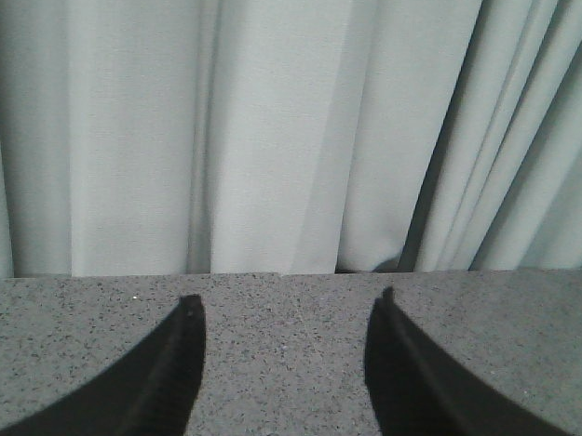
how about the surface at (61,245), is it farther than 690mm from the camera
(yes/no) no
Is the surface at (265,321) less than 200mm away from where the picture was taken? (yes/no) no
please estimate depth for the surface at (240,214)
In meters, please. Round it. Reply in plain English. Along the camera's viewing axis, the surface at (240,214) is 0.39m out.
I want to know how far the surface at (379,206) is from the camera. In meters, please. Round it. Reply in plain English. The camera sees the surface at (379,206) at a depth of 0.48m.
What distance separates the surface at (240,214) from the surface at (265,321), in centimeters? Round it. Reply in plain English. The 3D distance between the surface at (240,214) and the surface at (265,321) comes to 9cm.
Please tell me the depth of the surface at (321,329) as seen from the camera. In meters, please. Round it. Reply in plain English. In this image, the depth of the surface at (321,329) is roughly 0.39m.
